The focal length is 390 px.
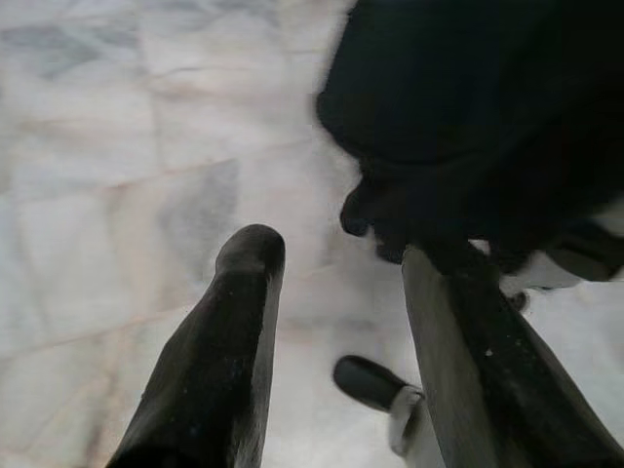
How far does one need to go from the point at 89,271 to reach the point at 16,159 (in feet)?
0.982

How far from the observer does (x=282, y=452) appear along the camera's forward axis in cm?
63.3

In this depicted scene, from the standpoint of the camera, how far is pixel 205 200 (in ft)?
2.350

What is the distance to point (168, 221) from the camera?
703 millimetres

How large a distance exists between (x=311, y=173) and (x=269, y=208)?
0.346ft

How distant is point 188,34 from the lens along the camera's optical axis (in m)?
0.803

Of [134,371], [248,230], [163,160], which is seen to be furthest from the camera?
[163,160]

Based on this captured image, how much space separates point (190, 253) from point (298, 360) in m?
0.264

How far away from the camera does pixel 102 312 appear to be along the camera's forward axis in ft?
2.170

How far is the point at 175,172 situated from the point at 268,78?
26.9 cm

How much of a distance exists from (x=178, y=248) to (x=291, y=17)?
535 mm

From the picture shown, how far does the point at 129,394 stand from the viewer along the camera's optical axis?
639mm

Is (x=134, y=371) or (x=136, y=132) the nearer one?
(x=134, y=371)

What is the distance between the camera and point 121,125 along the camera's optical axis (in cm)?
76.8

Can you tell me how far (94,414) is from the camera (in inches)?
24.81

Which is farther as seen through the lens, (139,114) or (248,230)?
(139,114)

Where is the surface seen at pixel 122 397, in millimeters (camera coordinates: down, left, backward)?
(263, 314, -638)

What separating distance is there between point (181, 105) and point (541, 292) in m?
0.776

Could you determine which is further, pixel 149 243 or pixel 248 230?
pixel 149 243

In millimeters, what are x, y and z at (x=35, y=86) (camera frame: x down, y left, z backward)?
(-306, 567, -789)

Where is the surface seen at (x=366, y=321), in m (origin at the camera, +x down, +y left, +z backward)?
(0.148, -0.090, -0.686)

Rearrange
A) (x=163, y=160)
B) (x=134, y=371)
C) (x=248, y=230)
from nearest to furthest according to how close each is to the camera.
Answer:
(x=248, y=230)
(x=134, y=371)
(x=163, y=160)

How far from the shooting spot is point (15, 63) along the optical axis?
2.605 ft
